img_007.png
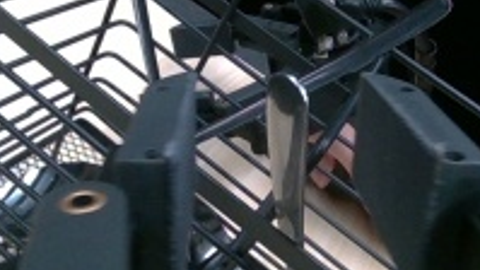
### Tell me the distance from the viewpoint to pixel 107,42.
approx. 36.7 centimetres

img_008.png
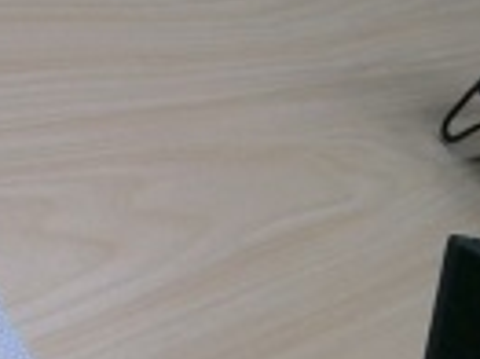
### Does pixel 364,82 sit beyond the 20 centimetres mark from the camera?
yes

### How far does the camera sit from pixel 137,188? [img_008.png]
approx. 25.9 centimetres

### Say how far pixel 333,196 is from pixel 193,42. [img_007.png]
approx. 13.5 centimetres

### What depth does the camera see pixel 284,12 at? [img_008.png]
approx. 41.3 centimetres

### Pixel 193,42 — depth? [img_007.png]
approx. 34.1 centimetres

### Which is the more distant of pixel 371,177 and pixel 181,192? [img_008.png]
pixel 371,177

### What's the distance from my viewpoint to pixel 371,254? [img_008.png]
approx. 29.5 centimetres

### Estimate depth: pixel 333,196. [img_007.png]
approx. 34.3 centimetres

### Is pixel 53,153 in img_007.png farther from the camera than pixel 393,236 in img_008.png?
no

